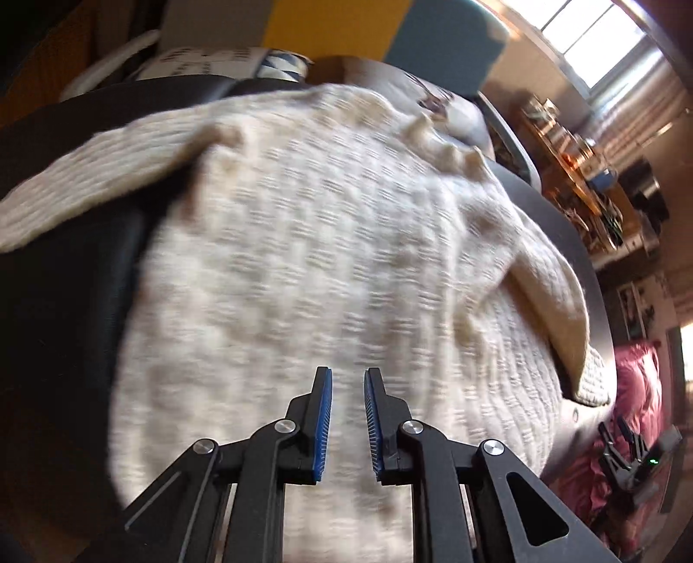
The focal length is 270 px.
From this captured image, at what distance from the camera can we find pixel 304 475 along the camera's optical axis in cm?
6.1

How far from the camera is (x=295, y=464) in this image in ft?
0.206

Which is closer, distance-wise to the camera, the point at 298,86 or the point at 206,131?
the point at 206,131

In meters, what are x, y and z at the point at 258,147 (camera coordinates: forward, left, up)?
(0.186, 0.072, 0.129)

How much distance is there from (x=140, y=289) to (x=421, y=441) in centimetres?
16.9

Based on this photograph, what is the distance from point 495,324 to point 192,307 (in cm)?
24.4

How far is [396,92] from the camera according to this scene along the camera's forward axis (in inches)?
20.80

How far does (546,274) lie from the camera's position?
0.772 feet

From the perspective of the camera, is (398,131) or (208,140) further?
(398,131)

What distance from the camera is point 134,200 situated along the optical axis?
0.156 metres

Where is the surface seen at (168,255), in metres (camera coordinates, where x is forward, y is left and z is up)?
(0.138, 0.110, 0.030)

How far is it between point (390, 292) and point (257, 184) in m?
0.127

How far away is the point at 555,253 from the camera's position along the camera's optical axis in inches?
9.90

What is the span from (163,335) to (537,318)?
350 millimetres

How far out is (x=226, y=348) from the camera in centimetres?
13.6

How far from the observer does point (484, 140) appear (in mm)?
623

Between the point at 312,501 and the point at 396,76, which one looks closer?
the point at 312,501

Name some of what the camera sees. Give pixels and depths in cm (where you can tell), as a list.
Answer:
- cream knit sweater [329, 243]: 18.2 cm
- black padded ottoman [65, 329]
